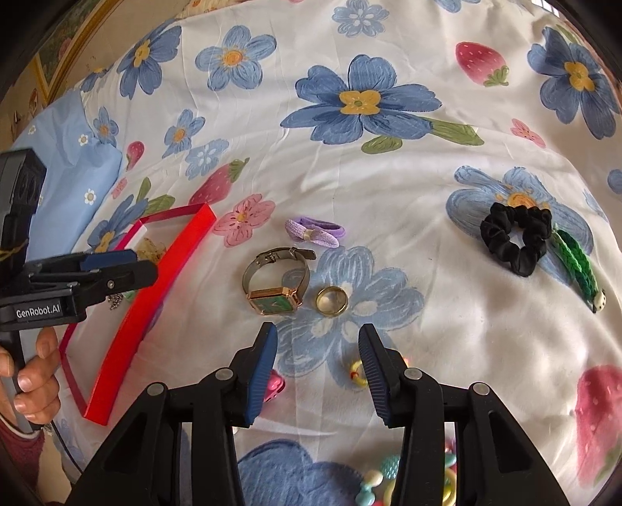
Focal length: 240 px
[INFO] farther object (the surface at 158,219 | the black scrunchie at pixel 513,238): The surface at 158,219
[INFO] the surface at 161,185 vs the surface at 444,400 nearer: The surface at 444,400
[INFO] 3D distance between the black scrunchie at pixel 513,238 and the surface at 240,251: 24.5 cm
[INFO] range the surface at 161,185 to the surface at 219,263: 35.4 cm
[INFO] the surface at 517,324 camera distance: 11.3 cm
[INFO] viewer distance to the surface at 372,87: 34.7 cm
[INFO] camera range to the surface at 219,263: 22.6 cm
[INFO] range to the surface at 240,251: 22.7 cm
